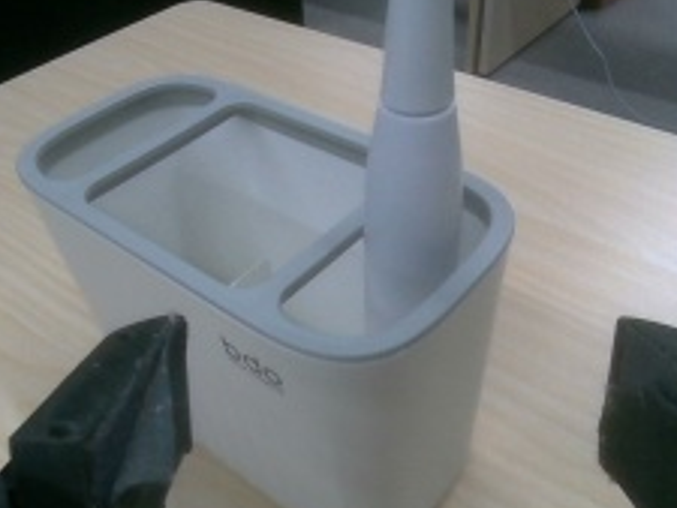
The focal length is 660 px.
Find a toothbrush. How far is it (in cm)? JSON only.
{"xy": [413, 151], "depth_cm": 13.9}
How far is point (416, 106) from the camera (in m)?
0.13
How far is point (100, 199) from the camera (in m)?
0.20
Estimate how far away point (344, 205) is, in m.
0.22
